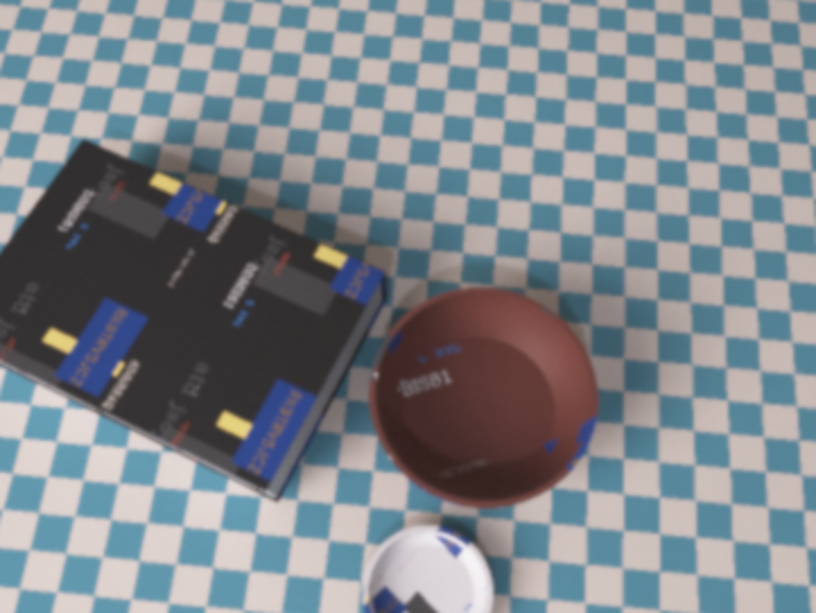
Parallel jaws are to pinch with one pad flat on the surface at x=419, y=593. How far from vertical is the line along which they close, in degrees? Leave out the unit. 0
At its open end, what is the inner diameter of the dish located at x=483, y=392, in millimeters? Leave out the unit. 100
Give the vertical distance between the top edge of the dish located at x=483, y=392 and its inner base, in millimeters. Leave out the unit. 28
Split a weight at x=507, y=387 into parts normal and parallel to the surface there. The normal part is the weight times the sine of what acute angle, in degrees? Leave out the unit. 90
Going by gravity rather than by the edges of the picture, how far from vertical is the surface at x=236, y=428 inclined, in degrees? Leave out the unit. 90
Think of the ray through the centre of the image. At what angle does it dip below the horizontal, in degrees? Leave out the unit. 67
